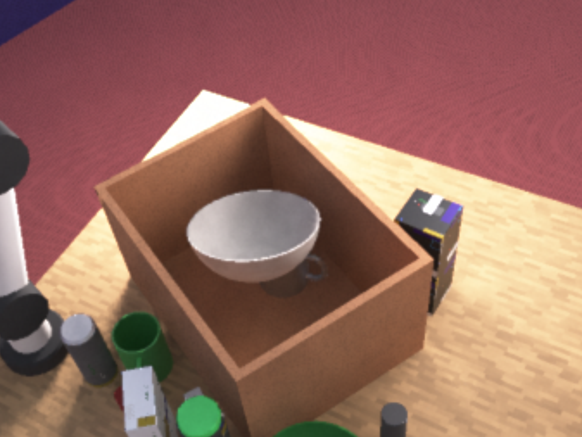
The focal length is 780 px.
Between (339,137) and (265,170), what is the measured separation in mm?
219

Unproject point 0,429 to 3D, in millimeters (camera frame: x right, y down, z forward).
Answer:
(-437, 316, 1134)

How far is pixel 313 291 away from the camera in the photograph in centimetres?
125.3

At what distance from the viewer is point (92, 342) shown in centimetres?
108.3

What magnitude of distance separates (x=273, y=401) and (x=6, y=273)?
16.01 inches

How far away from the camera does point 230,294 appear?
1261 millimetres

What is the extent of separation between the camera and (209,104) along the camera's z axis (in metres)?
1.571

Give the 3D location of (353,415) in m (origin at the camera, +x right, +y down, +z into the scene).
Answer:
(0.089, 0.284, 1.109)

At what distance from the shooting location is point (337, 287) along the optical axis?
1.254 metres

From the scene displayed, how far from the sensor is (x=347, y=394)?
3.679ft

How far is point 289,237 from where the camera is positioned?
1.190m

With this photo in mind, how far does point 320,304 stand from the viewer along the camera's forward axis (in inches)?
48.61

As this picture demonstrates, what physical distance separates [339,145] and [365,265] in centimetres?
35.4

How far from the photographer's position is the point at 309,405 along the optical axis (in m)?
1.069

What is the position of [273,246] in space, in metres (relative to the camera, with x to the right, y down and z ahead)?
(-0.027, 0.043, 1.193)
